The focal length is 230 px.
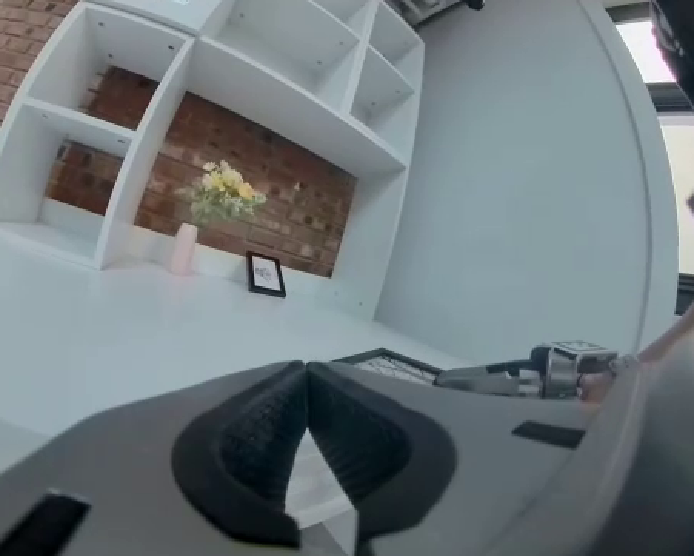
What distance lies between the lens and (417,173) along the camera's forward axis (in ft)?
3.47

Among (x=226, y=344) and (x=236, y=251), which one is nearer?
(x=226, y=344)

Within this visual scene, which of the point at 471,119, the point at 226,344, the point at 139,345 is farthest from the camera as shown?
the point at 471,119

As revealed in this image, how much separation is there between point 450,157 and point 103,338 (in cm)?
121.1

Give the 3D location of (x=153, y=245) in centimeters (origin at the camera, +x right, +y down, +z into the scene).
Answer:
(-49.4, -7.1, 46.6)

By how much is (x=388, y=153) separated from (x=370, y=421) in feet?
2.35

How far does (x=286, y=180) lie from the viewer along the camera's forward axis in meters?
0.77

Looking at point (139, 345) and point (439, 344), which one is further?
point (439, 344)

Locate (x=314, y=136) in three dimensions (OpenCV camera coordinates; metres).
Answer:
(-0.088, -0.433, 0.625)

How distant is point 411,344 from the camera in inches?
22.77

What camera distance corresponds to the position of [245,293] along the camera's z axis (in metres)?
0.53

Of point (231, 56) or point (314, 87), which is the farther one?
point (314, 87)

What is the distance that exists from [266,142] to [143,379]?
78.6 centimetres

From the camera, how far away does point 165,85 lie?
0.821 ft

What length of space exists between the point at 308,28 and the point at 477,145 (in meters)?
0.80

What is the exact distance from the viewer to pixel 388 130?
76.3 cm

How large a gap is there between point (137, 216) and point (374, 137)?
2.386 ft

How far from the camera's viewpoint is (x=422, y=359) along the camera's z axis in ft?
1.54

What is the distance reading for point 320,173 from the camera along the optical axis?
0.85 metres

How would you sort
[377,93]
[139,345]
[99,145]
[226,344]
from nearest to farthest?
1. [139,345]
2. [226,344]
3. [99,145]
4. [377,93]

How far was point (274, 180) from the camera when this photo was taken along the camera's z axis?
0.74m

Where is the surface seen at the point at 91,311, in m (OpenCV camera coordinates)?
(-0.273, 0.049, 0.164)

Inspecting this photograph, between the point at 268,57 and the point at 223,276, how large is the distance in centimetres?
74.4
